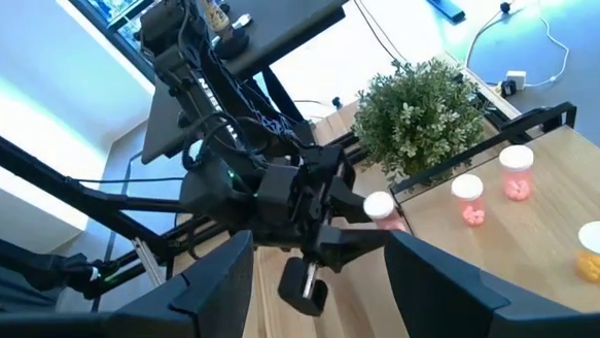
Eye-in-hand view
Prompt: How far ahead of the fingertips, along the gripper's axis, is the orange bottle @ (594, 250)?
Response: approximately 11.0cm

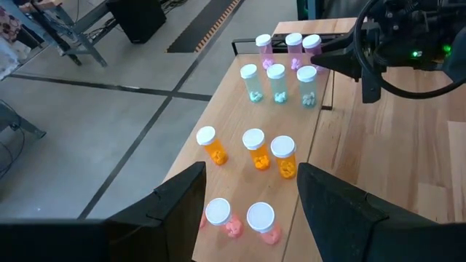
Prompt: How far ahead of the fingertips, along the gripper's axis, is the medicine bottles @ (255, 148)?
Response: approximately 16.2cm

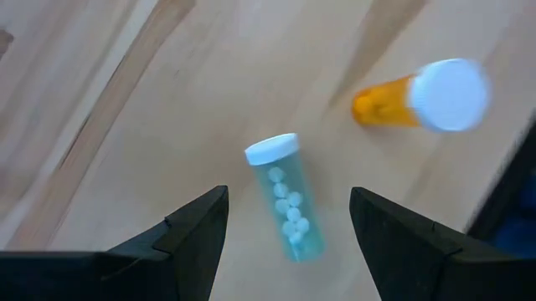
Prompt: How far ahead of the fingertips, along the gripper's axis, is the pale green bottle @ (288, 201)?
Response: approximately 3.0cm

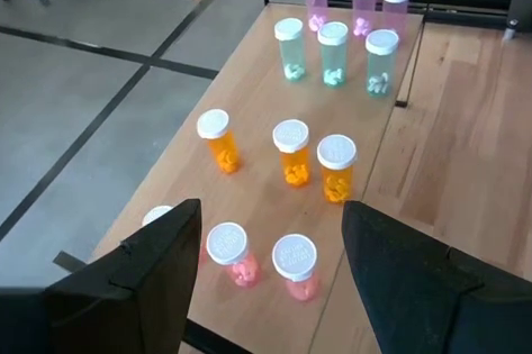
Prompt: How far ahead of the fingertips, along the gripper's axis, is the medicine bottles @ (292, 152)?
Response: approximately 16.5cm

